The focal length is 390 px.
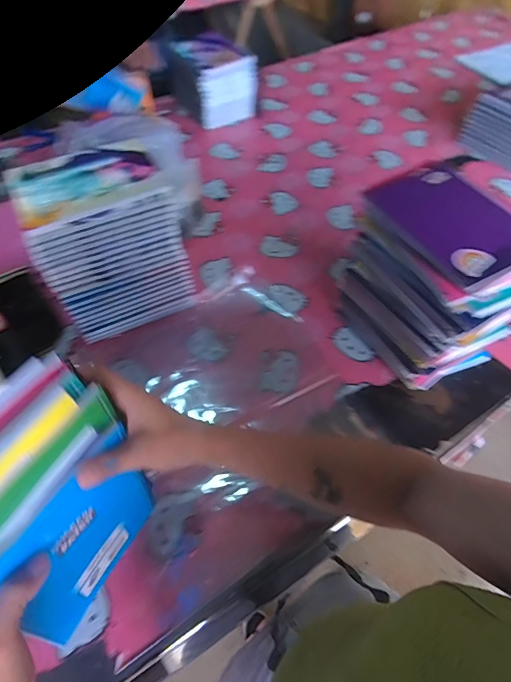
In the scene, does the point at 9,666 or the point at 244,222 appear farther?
the point at 244,222

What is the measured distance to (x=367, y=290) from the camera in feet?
2.012

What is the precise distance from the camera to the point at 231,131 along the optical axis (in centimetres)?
107.3

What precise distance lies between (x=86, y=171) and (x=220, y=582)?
2.034 feet

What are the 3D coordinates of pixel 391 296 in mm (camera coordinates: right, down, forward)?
(199, -64, 572)

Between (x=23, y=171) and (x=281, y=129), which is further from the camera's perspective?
(x=281, y=129)

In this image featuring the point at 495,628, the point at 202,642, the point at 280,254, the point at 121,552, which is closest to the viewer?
the point at 495,628

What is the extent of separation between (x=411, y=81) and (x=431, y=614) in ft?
4.803

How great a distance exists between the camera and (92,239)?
1.830ft

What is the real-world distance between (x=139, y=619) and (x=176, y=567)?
7.4 centimetres

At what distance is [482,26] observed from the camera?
1476 mm

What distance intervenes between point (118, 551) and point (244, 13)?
2748 millimetres

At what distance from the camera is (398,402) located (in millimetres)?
629

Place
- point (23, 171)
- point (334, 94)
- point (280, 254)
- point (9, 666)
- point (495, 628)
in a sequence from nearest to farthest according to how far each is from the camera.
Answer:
point (495, 628) < point (9, 666) < point (23, 171) < point (280, 254) < point (334, 94)

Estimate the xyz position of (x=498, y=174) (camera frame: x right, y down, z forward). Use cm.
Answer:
(60.6, -41.4, 97.7)

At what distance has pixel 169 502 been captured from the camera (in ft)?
1.815

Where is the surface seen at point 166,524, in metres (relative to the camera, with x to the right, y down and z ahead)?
(-0.123, 0.252, 0.541)

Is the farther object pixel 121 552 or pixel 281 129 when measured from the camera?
pixel 281 129

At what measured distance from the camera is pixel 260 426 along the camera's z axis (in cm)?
62.6

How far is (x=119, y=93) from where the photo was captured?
88.7 cm

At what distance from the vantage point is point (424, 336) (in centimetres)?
55.1

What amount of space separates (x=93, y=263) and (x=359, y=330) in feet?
1.462

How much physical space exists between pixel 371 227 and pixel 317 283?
8.75 inches
